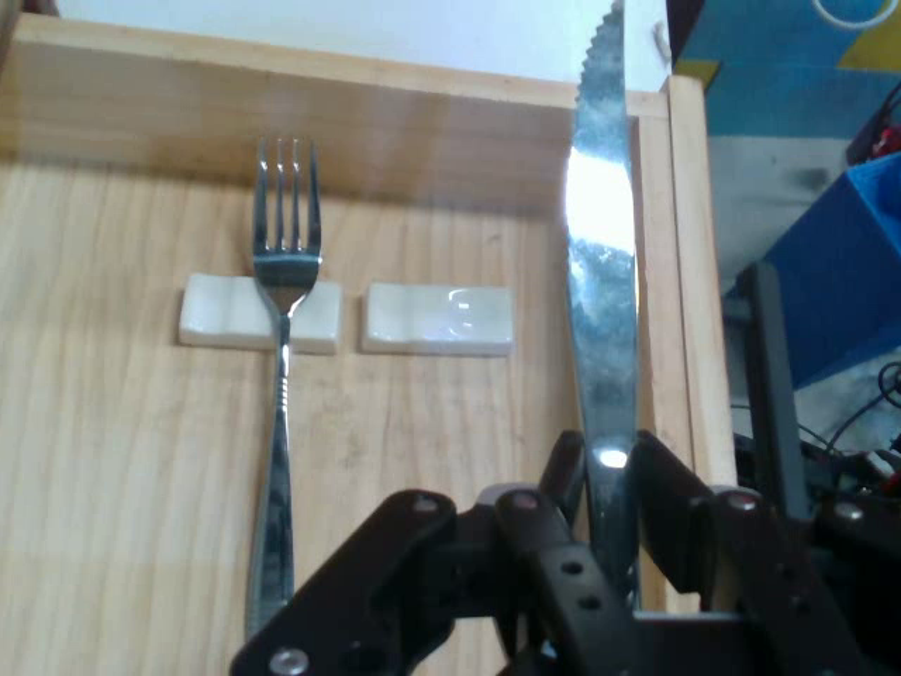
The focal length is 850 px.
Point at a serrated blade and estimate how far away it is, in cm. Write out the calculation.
Pixel: (599, 168)
Edge pixels: (570, 298), (636, 295)
Size in the image = √((636 - 570)² + (298 - 295)²) = 66 px
Actual size ≈ 1.4 cm
Depth = focal length · actual size / size in the image = 850 · 1.4 / 66 = 18.0 cm
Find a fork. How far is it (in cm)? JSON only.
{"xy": [286, 268], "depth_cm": 41.1}
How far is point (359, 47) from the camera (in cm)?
51.7
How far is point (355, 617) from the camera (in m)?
0.109
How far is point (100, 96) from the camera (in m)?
0.401
